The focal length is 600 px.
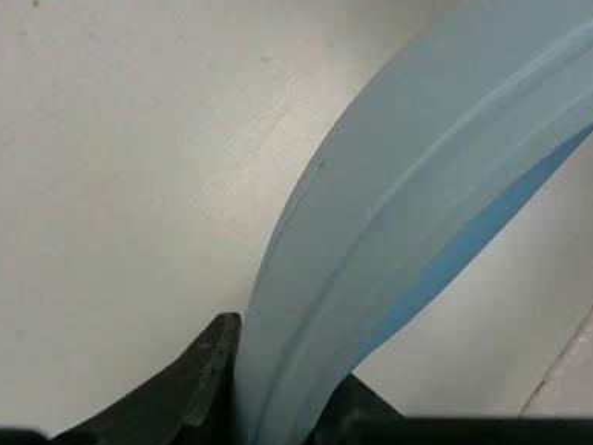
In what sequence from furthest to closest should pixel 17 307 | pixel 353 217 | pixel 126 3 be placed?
pixel 126 3 → pixel 17 307 → pixel 353 217

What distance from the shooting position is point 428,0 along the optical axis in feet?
1.624

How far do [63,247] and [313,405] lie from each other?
0.389 m

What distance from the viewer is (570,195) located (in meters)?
0.498

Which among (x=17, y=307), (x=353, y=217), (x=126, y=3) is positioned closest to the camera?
(x=353, y=217)

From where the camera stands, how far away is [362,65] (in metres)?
0.481

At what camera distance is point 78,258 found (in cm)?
43.3

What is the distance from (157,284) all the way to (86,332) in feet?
0.200

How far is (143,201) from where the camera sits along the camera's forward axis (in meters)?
0.444

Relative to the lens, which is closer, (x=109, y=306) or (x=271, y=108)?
(x=109, y=306)

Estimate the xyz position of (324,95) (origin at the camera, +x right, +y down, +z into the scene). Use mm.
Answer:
(21, -98, 474)

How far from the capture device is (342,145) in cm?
9.4

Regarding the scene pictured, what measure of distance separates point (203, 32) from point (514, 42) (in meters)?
0.414

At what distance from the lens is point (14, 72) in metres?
0.439

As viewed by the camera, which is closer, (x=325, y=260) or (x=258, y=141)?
(x=325, y=260)

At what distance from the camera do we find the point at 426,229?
0.244ft

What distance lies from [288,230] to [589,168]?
477 millimetres

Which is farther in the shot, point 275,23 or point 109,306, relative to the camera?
point 275,23

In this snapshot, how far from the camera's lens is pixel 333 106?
1.556 feet

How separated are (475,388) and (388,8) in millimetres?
311

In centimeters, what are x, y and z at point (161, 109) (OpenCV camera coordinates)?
(-10.1, -8.4, 45.3)

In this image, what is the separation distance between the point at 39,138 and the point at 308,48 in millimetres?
214

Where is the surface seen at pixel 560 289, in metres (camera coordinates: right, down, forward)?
(0.216, 0.055, 0.489)
